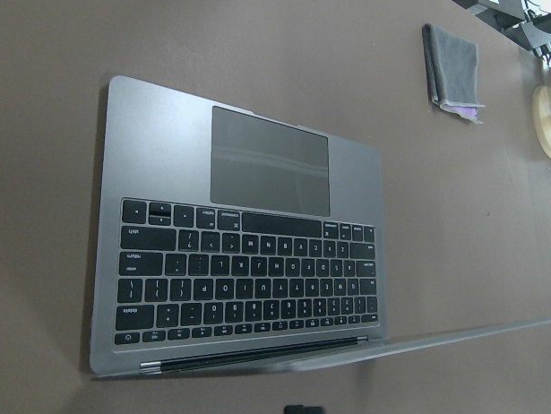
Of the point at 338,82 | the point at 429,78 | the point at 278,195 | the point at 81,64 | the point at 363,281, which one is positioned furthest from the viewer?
the point at 429,78

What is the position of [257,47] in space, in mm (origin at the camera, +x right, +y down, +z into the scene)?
(-18, -156, 407)

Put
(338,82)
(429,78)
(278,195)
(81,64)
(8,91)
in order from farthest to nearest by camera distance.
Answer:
(429,78) > (338,82) > (278,195) > (81,64) > (8,91)

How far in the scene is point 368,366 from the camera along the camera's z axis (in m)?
0.440

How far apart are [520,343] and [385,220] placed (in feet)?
1.169

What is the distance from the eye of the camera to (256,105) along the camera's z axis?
1.302 feet

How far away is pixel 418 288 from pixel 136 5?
1.400 ft

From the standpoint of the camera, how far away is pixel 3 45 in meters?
0.274

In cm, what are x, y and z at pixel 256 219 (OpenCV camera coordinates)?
(-1.7, 1.1, 36.6)

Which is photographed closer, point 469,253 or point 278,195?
point 278,195

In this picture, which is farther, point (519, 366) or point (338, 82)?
point (519, 366)

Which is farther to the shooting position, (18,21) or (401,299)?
(401,299)

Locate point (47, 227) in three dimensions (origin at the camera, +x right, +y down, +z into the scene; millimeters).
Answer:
(-151, 13, 276)

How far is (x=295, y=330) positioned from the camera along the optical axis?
377 mm

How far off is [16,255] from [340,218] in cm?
28.5

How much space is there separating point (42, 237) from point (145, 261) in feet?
0.224

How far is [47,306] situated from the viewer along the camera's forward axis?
0.886 ft

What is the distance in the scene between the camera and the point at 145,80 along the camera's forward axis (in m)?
0.332

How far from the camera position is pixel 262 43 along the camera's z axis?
0.412 m

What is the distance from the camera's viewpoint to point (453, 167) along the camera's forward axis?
59.9 centimetres

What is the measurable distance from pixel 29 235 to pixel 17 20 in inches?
5.78

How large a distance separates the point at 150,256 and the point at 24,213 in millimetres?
86

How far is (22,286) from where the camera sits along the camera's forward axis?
0.263 meters
